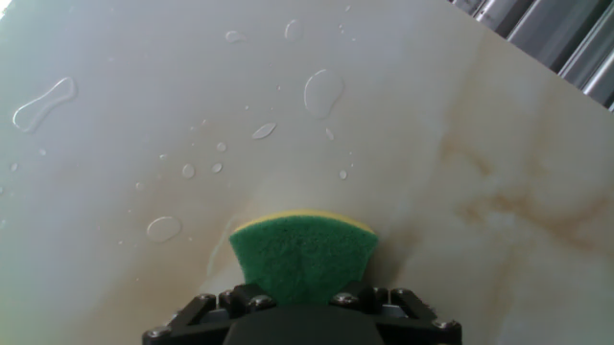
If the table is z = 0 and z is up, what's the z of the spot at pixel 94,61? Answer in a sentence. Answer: Its height is 0 mm.
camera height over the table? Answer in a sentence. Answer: It's 262 mm up.
